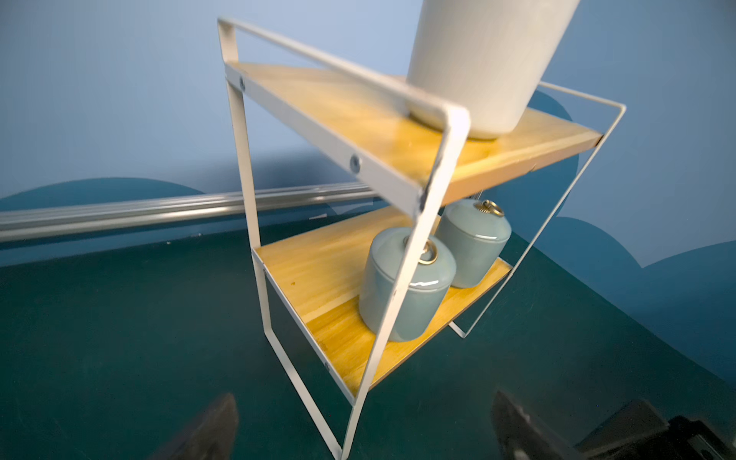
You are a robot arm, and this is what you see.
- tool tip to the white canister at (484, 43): 0.151 m
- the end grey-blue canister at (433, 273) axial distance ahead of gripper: 0.107 m
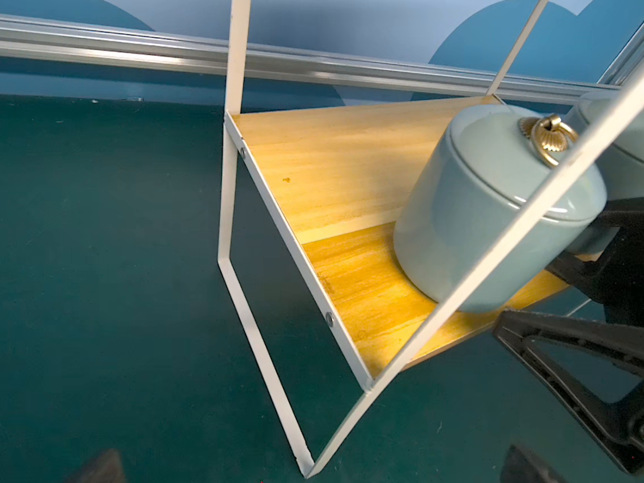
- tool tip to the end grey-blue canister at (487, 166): 0.122 m
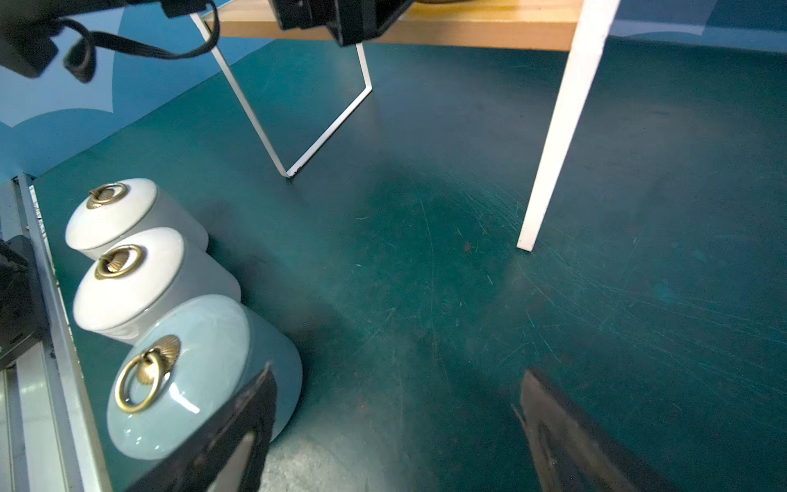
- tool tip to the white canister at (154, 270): 0.190 m
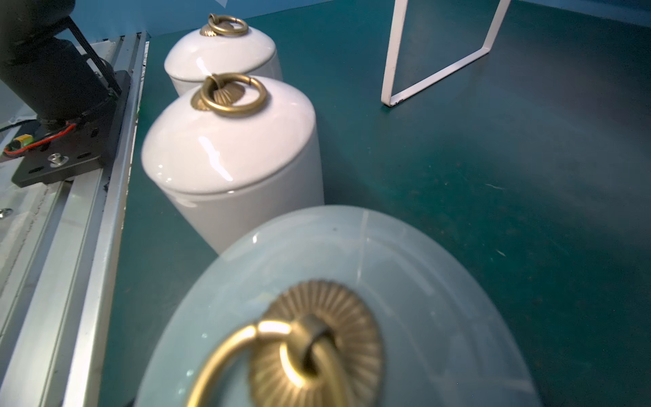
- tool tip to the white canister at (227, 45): 0.162 m
